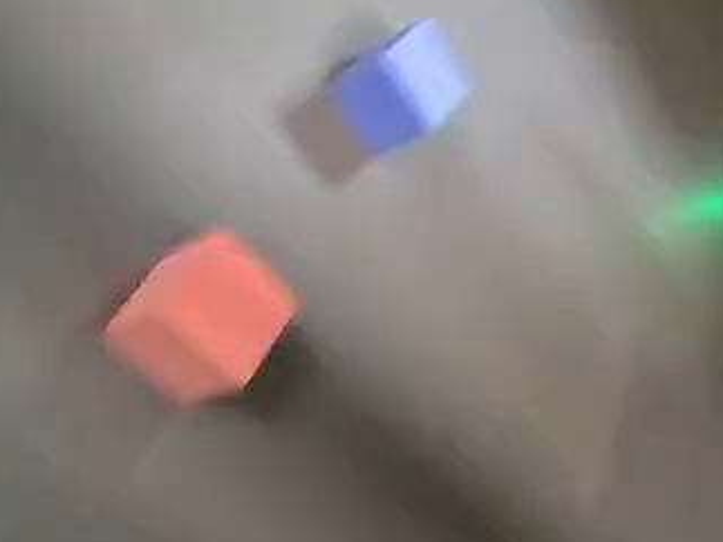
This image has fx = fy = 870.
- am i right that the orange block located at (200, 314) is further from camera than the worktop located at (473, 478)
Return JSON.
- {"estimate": false}
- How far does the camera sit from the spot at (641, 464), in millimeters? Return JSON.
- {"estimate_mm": 786}
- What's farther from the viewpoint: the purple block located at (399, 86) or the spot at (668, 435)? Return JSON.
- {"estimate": "spot at (668, 435)"}
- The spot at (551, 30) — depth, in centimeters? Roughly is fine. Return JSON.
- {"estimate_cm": 88}
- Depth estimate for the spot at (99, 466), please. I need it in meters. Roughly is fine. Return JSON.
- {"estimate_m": 0.46}
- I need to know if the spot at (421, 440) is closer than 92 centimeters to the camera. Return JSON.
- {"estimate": true}
